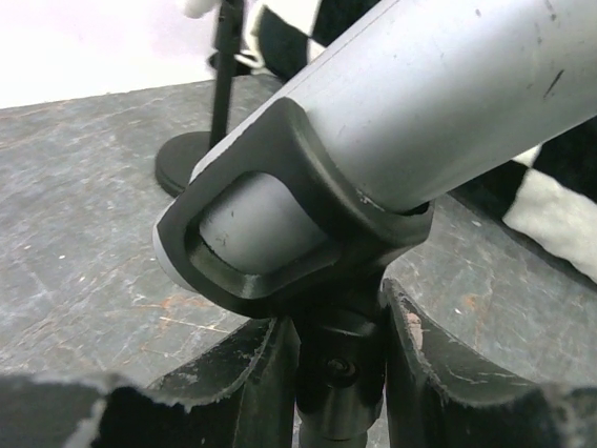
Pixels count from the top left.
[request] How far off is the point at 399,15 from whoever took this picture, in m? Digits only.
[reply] 0.070
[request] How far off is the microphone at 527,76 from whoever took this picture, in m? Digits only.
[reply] 0.063
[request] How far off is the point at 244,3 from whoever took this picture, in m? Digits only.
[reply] 0.364
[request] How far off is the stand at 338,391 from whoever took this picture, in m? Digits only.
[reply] 0.114
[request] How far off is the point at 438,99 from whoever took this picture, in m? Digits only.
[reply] 0.068
